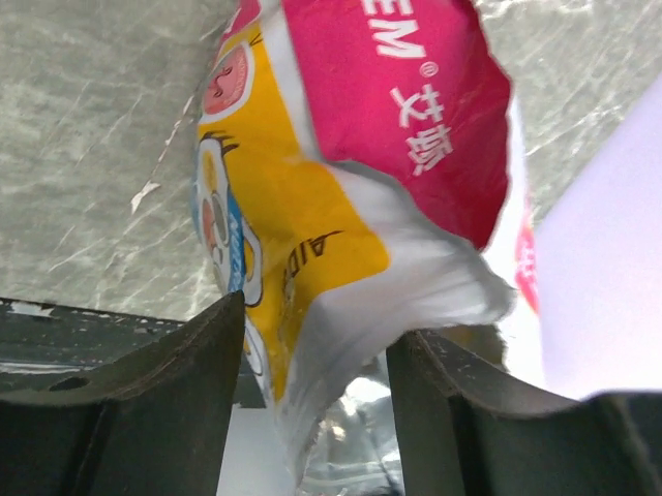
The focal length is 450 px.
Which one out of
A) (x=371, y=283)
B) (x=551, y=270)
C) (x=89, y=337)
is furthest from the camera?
(x=551, y=270)

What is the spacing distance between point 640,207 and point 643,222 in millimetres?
25

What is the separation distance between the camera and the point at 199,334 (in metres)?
0.104

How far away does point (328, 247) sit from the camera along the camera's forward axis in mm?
163

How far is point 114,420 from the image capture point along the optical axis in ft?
0.198

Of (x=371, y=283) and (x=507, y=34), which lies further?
(x=507, y=34)

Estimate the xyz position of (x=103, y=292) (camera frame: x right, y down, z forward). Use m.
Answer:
(-0.202, 0.040, 0.397)

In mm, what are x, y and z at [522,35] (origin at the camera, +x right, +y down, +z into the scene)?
(206, -229, 477)

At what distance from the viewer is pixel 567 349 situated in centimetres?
69.9

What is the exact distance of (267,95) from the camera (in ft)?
0.702

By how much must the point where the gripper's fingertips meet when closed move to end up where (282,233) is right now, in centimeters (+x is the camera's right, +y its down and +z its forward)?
(-1.4, -2.4, 2.7)

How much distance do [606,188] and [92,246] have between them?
2.405 feet

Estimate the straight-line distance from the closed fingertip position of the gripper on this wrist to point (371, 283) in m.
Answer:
0.020

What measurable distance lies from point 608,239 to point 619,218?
3.5cm

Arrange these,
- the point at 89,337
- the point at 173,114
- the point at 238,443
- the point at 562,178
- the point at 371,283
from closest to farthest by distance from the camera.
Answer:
the point at 371,283
the point at 173,114
the point at 89,337
the point at 238,443
the point at 562,178

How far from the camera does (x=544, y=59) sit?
1.690 ft

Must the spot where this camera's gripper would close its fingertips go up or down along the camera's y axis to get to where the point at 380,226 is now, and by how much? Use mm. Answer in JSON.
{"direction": "up", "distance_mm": 26}

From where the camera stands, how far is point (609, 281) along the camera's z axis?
0.680 m

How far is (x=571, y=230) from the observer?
2.410ft

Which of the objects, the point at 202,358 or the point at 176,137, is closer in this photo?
the point at 202,358

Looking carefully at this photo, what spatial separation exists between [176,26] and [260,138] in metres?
0.163

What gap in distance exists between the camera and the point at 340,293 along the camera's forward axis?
0.153 metres

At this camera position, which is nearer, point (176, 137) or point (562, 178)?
point (176, 137)

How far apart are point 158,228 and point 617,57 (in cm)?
61.1

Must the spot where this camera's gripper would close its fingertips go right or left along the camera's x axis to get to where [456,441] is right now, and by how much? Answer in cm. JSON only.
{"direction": "right", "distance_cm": 2.4}

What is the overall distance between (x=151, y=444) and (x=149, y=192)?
1.071ft

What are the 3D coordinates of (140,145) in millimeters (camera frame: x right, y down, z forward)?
(-146, -79, 341)
